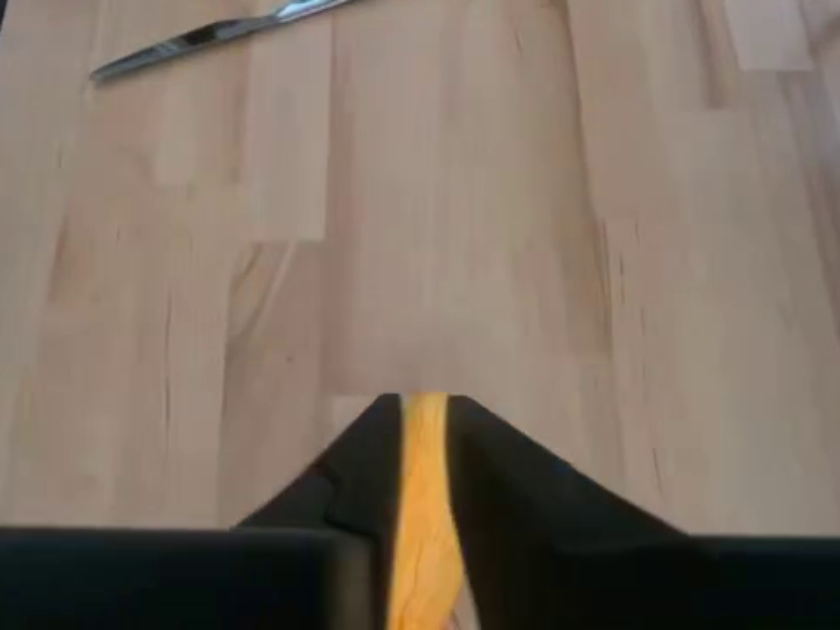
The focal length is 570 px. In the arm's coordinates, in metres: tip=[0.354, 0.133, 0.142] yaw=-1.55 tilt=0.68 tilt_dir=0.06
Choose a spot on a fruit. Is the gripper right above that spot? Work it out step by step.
Fruit: at (424, 508)
Spot straight below the gripper: (416, 458)
Offset right in the image ≈ 0.003 m
Offset up in the image ≈ -0.017 m
Image right, in the arm's axes = (cos(yaw), sin(yaw)) = (cos(-1.55), sin(-1.55)) = (0.021, -1.000)
Image up, in the arm's axes = (-sin(yaw), cos(yaw)) = (1.000, 0.021)
Move = offset right × image right + offset up × image up = 0.003 × (0.021, -1.000) + (-0.017) × (1.000, 0.021) = (-0.017, -0.003) m
New position = tip + move = (0.354, 0.133) + (-0.017, -0.003) = (0.337, 0.130) m
Length of the move = √((-0.017)² + (-0.003)²) = 0.017 m
Lined up (within 0.02 m)? 0.017 < 0.02, so yes
